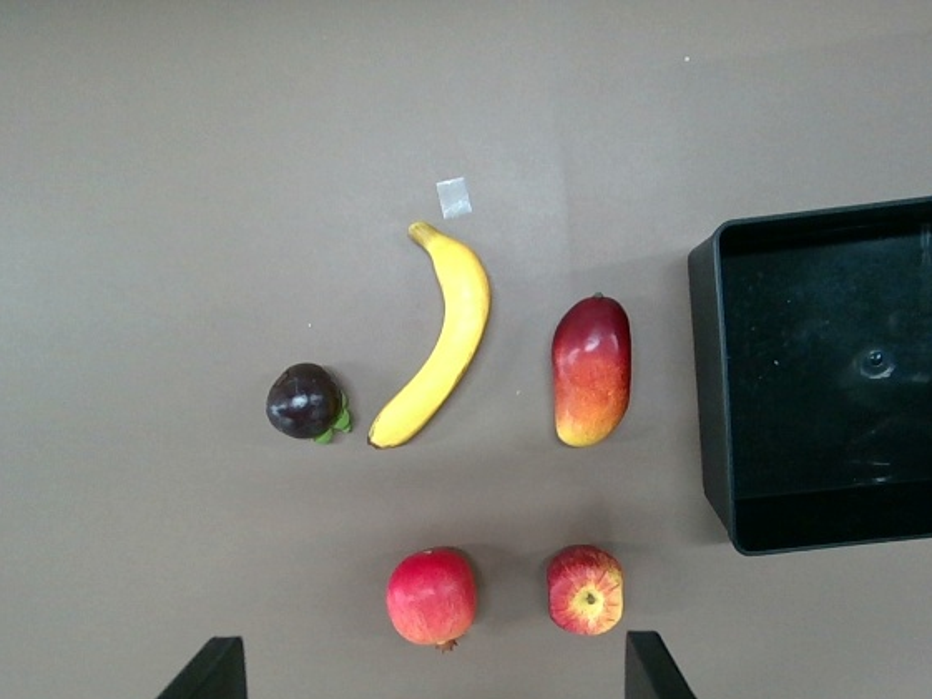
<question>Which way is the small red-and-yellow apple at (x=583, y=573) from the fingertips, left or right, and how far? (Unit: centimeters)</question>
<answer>9.4 centimeters to the right</answer>
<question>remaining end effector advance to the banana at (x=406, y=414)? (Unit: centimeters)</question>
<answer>36.9 centimeters</answer>
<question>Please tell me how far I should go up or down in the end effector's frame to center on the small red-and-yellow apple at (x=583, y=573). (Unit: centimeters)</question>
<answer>10.5 centimeters down</answer>
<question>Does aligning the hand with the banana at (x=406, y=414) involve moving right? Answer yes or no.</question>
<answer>no</answer>
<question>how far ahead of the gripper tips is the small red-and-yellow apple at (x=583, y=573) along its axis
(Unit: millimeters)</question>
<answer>350 millimeters</answer>
